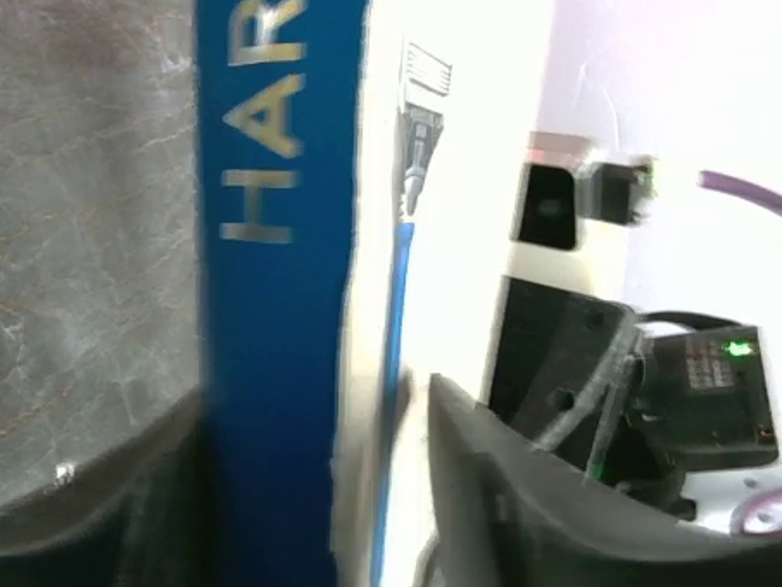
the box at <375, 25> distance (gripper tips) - 80 millimetres
